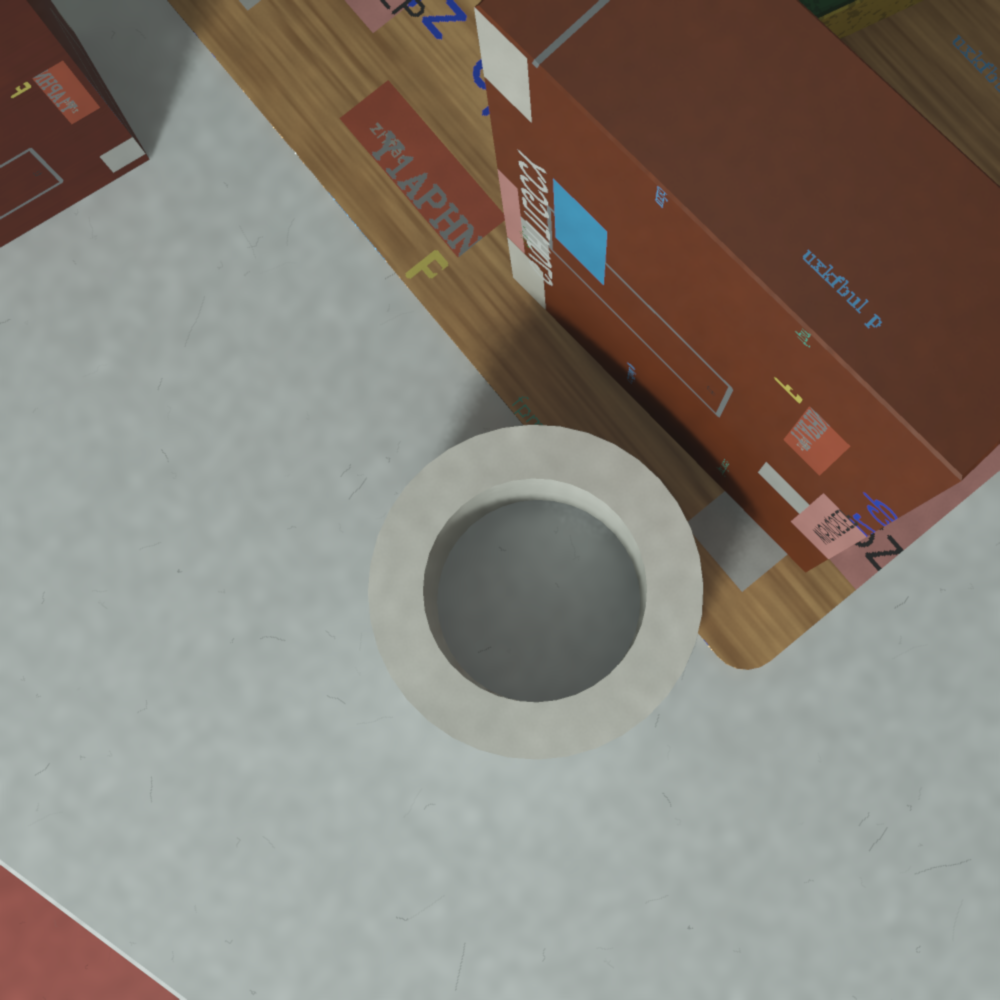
is the box at 754,249 nearer to camera compared to pixel 470,385
Yes or no?
Answer: Yes.
Please tell me the depth of pixel 786,936 as seen from the camera. Answer in a sentence.
Answer: In this image, the depth of pixel 786,936 is roughly 482mm.
Verify: pixel 62,679 has smaller depth from the camera than pixel 900,421. Yes or no?
Answer: No.
I'm trying to tell which is farther from the camera, pixel 774,452 or pixel 2,176. Answer in a sentence.
Answer: Comparing pixel 774,452 with pixel 2,176, the object at greater depth is pixel 2,176.
Depth estimate for pixel 815,7, please. Answer in a sentence.
Answer: The z-distance from the camera to pixel 815,7 is 495mm.
